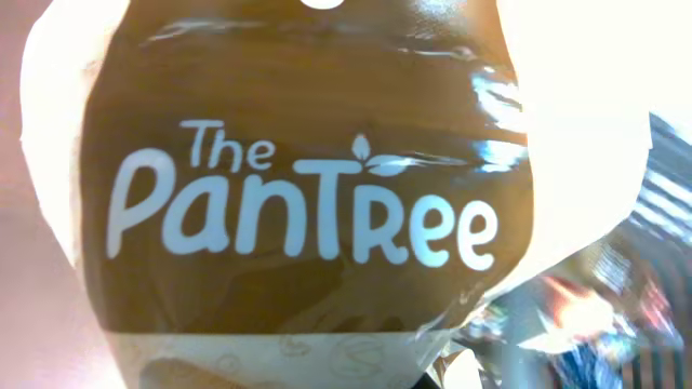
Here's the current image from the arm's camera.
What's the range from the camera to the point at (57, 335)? Approx. 34.6 cm
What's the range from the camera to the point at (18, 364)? Approx. 32.8 cm
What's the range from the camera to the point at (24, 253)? Approx. 36.0 cm
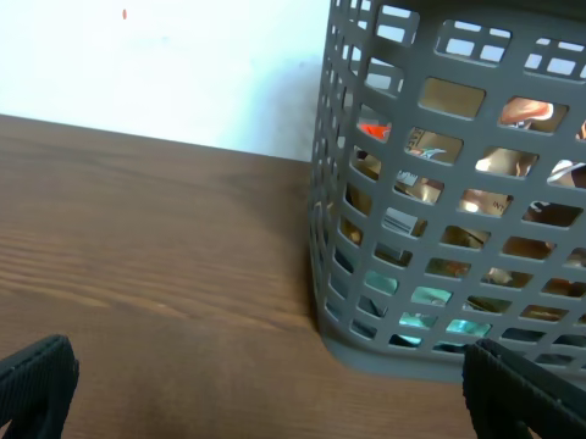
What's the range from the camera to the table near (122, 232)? Approx. 38.9 cm
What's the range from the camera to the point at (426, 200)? Approx. 20.6 cm
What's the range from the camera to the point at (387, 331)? Approx. 26.2 cm
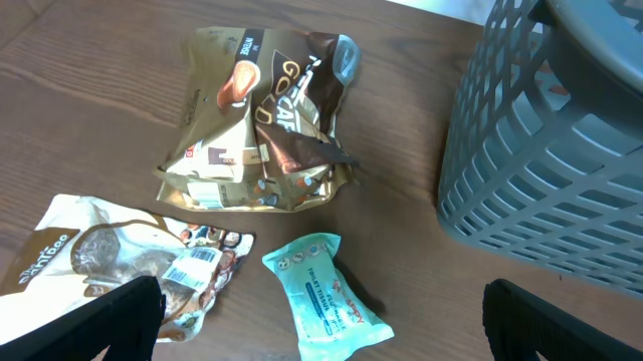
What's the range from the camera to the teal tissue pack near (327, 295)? Approx. 28.8 cm
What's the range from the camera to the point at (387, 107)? Approx. 44.6 cm
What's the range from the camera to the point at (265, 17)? Approx. 51.3 cm
